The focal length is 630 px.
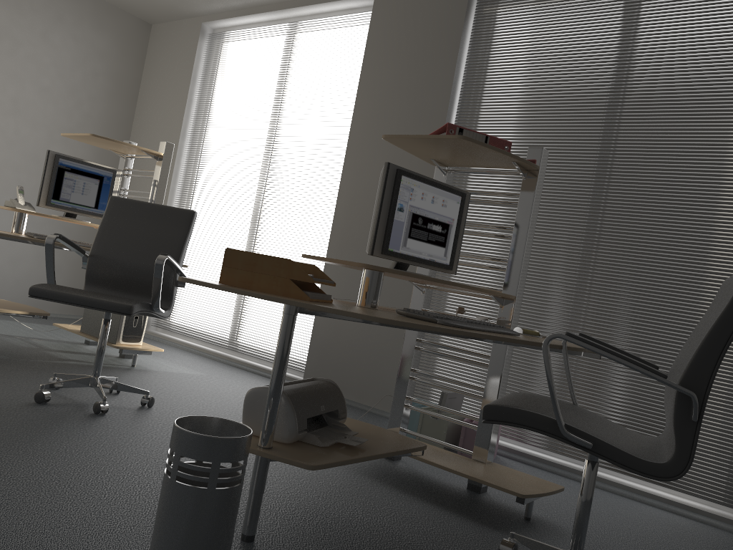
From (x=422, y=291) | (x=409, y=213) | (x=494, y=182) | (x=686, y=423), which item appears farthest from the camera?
(x=494, y=182)

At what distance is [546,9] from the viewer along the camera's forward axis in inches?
154

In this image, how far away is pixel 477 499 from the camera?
2.72 m

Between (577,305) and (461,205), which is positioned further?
(577,305)

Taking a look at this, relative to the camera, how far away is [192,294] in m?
5.55

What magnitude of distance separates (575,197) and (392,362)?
1541mm

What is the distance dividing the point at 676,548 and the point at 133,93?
5.90 meters

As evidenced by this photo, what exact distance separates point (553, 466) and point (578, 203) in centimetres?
148

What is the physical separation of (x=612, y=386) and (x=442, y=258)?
1370 mm

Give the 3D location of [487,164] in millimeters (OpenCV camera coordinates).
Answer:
(550, -504, 2895)

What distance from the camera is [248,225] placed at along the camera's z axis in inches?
213

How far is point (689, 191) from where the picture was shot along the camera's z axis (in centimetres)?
332

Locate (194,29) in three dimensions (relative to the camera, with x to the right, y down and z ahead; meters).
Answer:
(-1.60, -2.29, 5.92)

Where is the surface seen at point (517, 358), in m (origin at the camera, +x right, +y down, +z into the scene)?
(0.89, 0.49, 3.75)

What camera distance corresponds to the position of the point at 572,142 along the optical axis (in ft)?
12.2

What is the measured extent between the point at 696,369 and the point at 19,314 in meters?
3.72

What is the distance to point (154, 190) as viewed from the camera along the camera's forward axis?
14.8 feet

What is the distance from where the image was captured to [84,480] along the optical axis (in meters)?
2.12

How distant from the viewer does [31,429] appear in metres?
2.55

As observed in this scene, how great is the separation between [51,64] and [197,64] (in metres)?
1.25

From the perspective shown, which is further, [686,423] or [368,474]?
[368,474]

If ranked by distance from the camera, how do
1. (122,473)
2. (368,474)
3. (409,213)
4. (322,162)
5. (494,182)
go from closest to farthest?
1. (122,473)
2. (409,213)
3. (368,474)
4. (494,182)
5. (322,162)

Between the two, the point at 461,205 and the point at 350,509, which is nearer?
the point at 350,509
